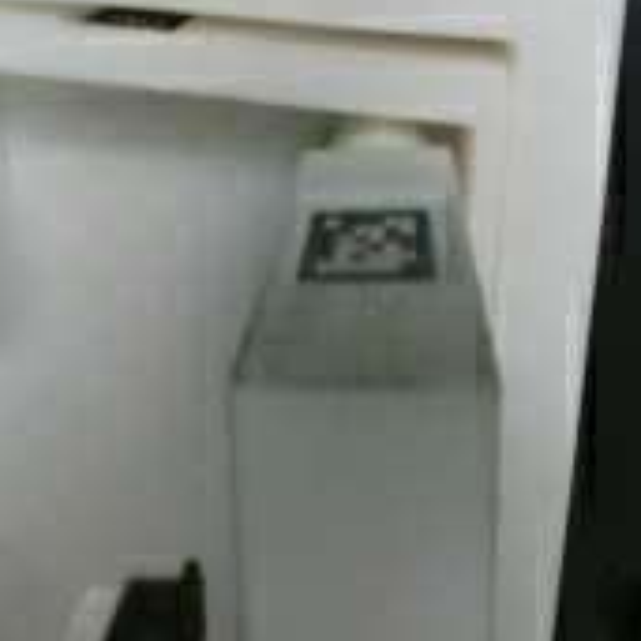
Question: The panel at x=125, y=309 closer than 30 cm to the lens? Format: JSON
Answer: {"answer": true}

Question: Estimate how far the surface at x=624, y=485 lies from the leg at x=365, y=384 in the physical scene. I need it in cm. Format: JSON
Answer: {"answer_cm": 12.9}

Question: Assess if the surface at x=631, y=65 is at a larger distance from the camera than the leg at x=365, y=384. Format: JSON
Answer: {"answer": true}

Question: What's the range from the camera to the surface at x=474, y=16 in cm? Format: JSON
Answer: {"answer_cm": 11.5}

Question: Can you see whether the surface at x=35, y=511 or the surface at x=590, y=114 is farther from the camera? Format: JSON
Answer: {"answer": "surface at x=35, y=511"}

